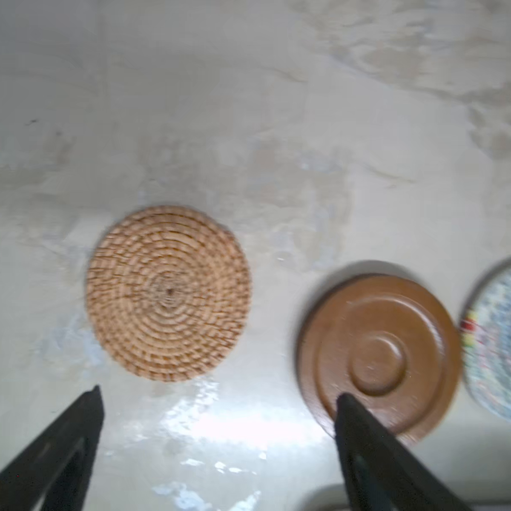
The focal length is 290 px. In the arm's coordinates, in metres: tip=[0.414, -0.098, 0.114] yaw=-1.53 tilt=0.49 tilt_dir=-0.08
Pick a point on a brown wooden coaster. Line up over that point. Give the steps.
Brown wooden coaster: pixel (379, 348)
Going straight down, the gripper lands at: (212, 334)
Gap right in the image ≈ 0.110 m
Gap up in the image ≈ -0.010 m
Image right, in the arm's axes = (cos(yaw), sin(yaw)) = (cos(-1.53), sin(-1.53)) = (0.041, -0.999)
Image up, in the arm's axes = (-sin(yaw), cos(yaw)) = (0.999, 0.041)
Move = gap right × image right + gap up × image up = 0.110 × (0.041, -0.999) + (-0.010) × (0.999, 0.041) = (-0.005, -0.110) m
Target = tip + move = (0.414, -0.098) + (-0.005, -0.110) = (0.409, -0.208) m
Distance to move = √((-0.005)² + (-0.110)²) = 0.110 m
Lined up before the move (within 0.02 m)? 0.110 ≥ 0.02, so no
